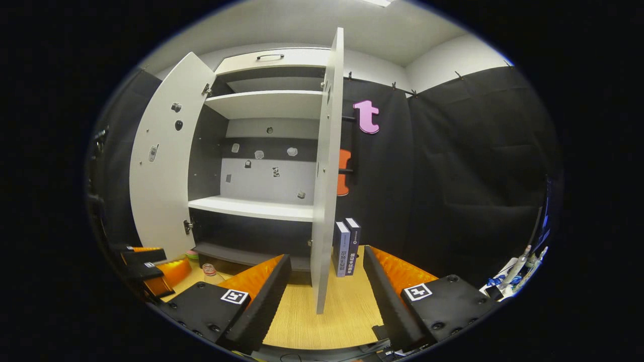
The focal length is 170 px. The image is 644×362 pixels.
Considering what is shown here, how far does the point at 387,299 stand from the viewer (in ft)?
0.211

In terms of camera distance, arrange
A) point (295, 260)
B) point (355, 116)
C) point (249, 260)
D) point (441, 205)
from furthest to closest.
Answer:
point (355, 116)
point (441, 205)
point (295, 260)
point (249, 260)

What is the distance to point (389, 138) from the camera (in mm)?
1024

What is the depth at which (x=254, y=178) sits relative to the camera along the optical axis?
765 mm

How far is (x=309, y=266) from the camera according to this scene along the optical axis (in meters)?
0.495

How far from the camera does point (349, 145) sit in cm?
99.6

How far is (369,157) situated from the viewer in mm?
1015

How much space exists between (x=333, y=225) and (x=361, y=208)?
845 mm

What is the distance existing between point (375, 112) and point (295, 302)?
129.1cm

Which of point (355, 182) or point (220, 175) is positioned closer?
point (220, 175)

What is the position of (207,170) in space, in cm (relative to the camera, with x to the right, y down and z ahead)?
(-53.1, -7.5, 60.2)

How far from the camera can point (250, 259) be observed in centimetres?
47.6

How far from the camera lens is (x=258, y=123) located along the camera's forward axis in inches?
29.47

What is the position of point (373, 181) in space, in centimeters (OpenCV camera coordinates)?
(33.2, -2.9, 102.5)

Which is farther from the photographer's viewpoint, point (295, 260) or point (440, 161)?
point (440, 161)

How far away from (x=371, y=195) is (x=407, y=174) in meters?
0.331

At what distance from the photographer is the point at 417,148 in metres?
1.032

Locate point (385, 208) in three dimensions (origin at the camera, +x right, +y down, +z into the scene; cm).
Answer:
(43.1, 18.2, 104.1)

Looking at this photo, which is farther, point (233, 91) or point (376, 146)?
point (376, 146)

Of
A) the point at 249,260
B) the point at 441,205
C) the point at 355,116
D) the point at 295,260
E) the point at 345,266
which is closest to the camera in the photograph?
the point at 249,260

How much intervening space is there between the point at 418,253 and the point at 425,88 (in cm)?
153.9

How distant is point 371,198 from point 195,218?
39.42 inches

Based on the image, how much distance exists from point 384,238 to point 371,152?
69.6 cm
